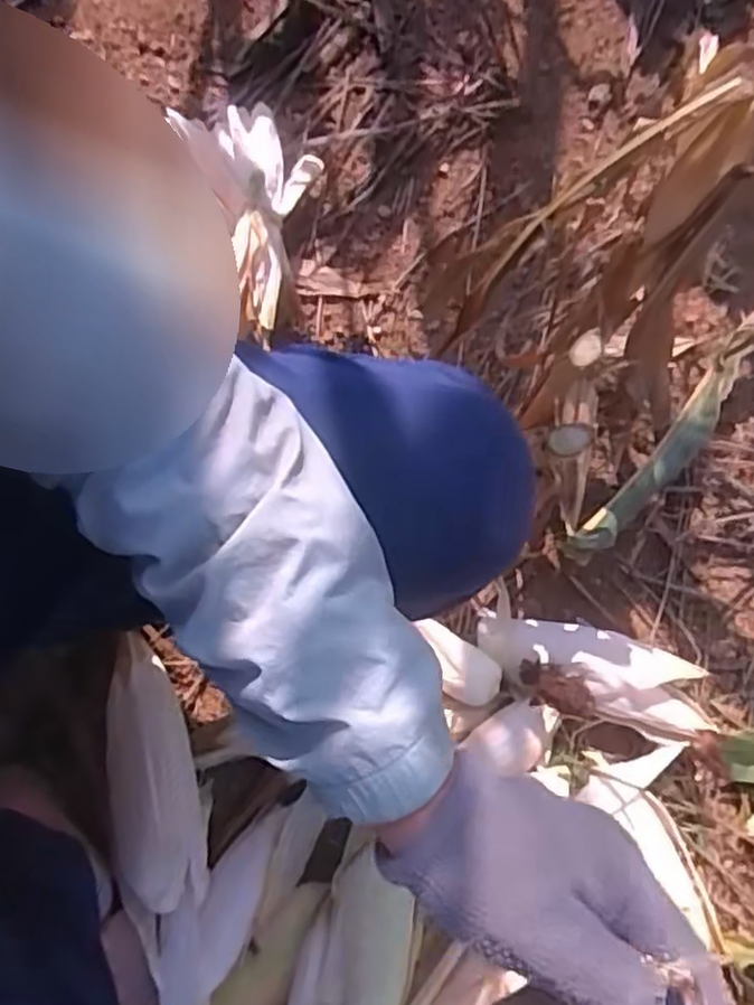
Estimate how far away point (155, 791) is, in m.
0.59
